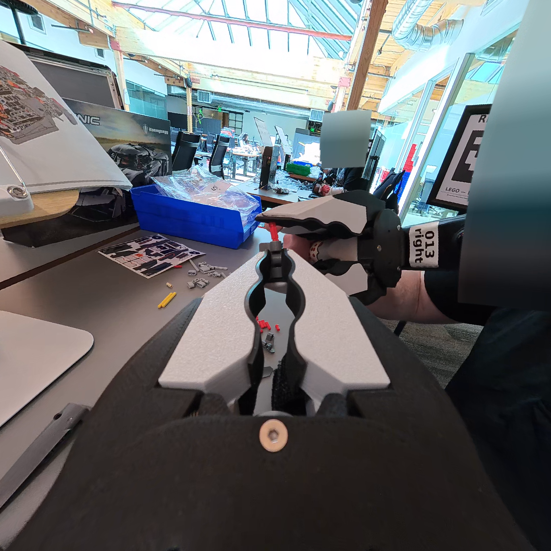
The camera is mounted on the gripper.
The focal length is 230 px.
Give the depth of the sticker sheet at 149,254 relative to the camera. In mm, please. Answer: 494
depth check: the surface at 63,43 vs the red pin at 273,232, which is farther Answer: surface at 63,43
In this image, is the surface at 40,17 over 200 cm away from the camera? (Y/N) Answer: Y.
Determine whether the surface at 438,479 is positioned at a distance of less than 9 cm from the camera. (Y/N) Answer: Y.
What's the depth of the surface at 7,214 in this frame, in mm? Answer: 191
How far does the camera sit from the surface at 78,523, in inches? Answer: 1.5
